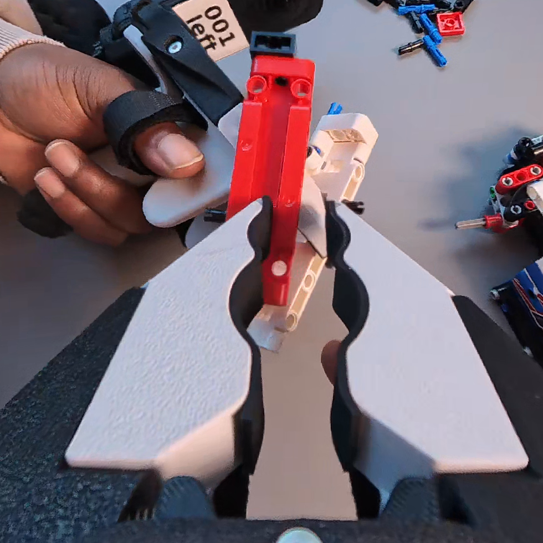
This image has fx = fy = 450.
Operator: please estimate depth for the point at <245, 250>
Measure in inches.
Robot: About 4.2 in
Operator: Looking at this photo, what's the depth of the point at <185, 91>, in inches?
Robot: About 6.9 in
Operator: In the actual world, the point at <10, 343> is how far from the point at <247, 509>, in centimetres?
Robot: About 15.7 cm
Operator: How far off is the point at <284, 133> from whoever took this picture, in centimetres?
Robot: About 15.0 cm
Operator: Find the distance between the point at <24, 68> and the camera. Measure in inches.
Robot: About 7.9 in
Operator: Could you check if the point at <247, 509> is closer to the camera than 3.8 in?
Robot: Nope
